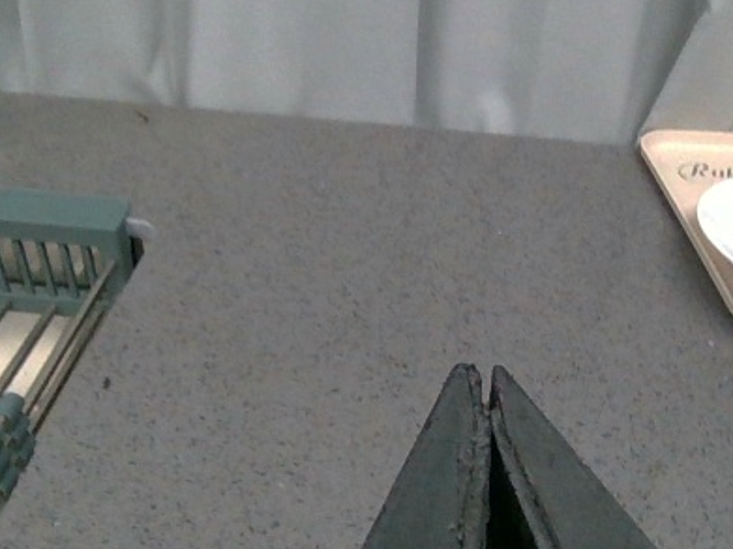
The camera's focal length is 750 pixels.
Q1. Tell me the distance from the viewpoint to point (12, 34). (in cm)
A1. Estimated at 67.3 centimeters.

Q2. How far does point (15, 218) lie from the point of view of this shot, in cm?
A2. It's 50.6 centimeters away.

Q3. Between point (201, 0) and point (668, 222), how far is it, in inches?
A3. About 16.5 inches.

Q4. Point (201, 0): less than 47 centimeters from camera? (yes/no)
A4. no

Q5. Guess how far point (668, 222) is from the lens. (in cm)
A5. About 56.9 centimeters.

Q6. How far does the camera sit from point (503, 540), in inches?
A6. The depth is 3.2 inches.

